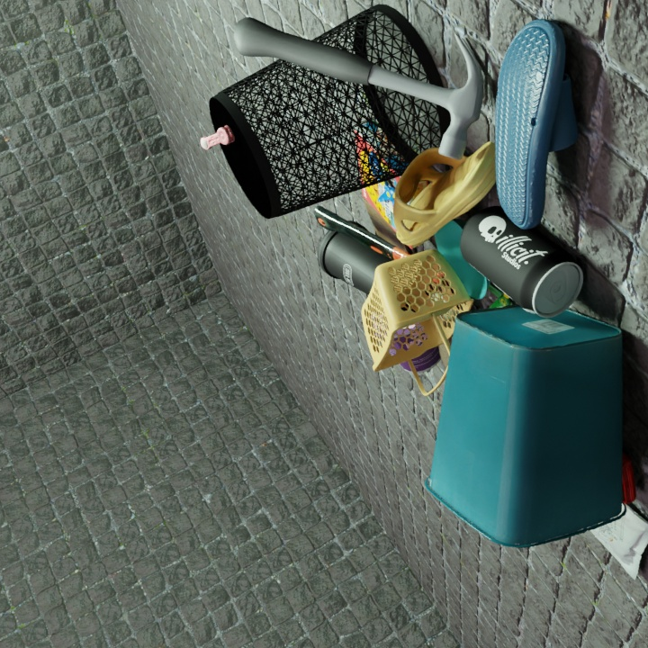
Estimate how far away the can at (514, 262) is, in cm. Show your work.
Edge pixels: (470, 216), (571, 305)
True size ≈ 15.6 cm
Size in pixels = √((571 − 470)² + (305 − 216)²) = 135 px
Focal length ≈ 830 px
Depth = focal length × true size / size in pixels = 830 × 15.6 / 135 = 95.9 cm
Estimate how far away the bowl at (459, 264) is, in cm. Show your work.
Edge pixels: (443, 226), (479, 299)
True size ≈ 10.8 cm
Size in pixels = √((479 − 443)² + (299 − 226)²) = 81 px
Depth = focal length × true size / size in pixels = 830 × 10.8 / 81 = 110.7 cm
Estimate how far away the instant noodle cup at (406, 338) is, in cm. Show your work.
Edge pixels: (365, 337), (440, 338)
True size ≈ 12.9 cm
Size in pixels = √((440 − 365)² + (338 − 337)²) = 75 px
Depth = focal length × true size / size in pixels = 830 × 12.9 / 75 = 142.8 cm
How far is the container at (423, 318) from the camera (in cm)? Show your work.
Edge pixels: (412, 254), (412, 364)
True size ≈ 15.4 cm
Size in pixels = 364 − 254 = 110 px
Depth = focal length × true size / size in pixels = 830 × 15.4 / 110 = 116.2 cm
